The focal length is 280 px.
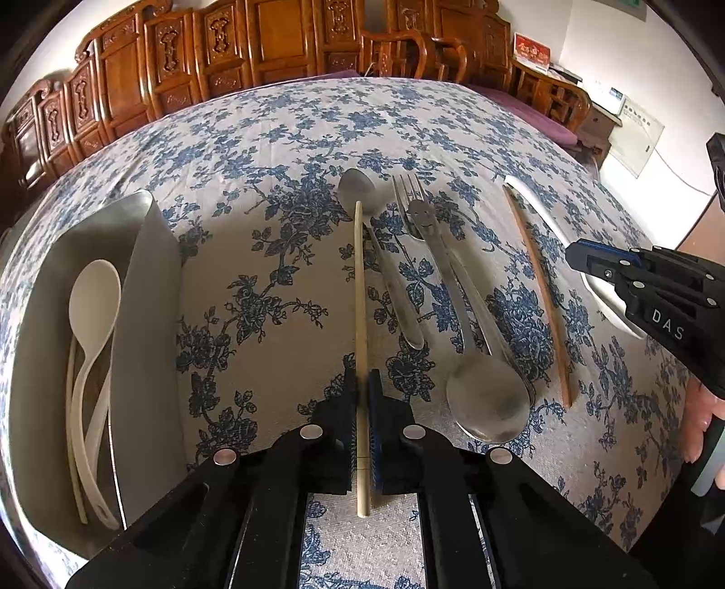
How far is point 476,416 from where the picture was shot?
0.380 ft

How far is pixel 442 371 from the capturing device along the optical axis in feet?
0.445

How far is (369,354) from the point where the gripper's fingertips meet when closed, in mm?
15

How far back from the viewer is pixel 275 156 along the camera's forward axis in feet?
0.785

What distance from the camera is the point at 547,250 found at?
0.621ft

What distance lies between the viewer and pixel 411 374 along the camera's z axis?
5.30 inches

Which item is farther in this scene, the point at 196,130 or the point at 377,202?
the point at 196,130

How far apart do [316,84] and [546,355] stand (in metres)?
0.573

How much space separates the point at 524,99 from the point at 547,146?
43.17 inches

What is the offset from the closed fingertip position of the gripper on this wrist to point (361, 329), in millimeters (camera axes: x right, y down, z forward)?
(0, -24, 12)

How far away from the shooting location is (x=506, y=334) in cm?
14.8

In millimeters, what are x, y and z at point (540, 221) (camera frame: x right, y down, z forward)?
(163, -79, 209)

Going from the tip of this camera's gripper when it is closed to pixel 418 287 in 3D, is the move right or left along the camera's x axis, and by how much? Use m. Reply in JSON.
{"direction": "right", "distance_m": 0.033}

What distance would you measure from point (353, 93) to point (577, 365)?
48.9 centimetres

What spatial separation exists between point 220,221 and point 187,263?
43mm

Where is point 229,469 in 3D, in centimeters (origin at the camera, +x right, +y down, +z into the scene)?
(-3.7, 4.4, 6.2)

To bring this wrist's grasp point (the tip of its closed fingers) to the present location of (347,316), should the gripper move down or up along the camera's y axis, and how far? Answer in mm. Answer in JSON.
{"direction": "up", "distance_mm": 30}

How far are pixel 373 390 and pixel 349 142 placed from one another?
0.848ft

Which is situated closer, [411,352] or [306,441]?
[306,441]

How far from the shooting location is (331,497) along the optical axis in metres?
0.102

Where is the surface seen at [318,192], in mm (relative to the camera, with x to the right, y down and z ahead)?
(-34, -92, 206)

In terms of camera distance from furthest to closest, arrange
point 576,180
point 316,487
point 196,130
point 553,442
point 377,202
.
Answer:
point 196,130
point 576,180
point 377,202
point 553,442
point 316,487

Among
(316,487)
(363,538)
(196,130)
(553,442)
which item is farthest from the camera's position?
(196,130)

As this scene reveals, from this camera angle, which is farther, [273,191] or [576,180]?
[576,180]

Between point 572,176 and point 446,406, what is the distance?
38.7cm

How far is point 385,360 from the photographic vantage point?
0.138m

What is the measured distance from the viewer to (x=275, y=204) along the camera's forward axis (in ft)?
0.650
